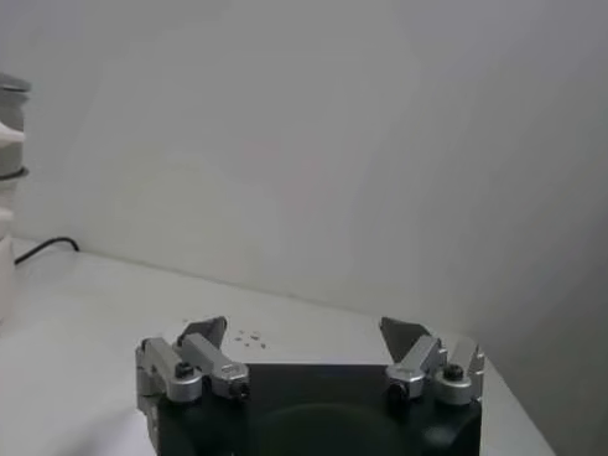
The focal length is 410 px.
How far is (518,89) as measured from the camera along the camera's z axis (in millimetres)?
533

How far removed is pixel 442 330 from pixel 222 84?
0.48 meters

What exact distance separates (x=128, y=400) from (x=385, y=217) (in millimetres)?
398

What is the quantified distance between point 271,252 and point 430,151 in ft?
0.87

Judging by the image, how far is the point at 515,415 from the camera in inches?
16.07

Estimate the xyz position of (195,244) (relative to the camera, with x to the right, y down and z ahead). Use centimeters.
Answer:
(-16.9, 2.6, 61.9)

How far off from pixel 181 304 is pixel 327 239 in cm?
22.3

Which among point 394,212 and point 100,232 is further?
point 100,232

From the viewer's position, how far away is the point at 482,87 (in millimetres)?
537

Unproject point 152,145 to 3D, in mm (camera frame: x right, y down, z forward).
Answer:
(-229, -124, 602)

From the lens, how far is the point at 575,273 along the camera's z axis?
56.4 centimetres

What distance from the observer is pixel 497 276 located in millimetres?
577

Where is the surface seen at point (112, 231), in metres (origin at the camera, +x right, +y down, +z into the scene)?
(-0.307, 0.005, 0.632)

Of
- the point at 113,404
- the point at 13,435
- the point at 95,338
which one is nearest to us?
the point at 13,435

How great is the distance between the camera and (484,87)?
0.54m

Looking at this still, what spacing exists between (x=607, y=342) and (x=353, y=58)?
1.719 ft

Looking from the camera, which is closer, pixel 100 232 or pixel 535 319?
pixel 535 319

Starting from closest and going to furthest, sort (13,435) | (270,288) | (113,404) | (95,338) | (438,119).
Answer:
(13,435)
(113,404)
(95,338)
(438,119)
(270,288)

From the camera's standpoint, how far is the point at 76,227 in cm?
63.8

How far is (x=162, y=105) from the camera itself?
0.59m

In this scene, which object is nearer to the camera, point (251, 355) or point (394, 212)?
point (251, 355)

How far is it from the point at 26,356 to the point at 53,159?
0.39 meters

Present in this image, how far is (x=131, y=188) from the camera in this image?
2.024 feet
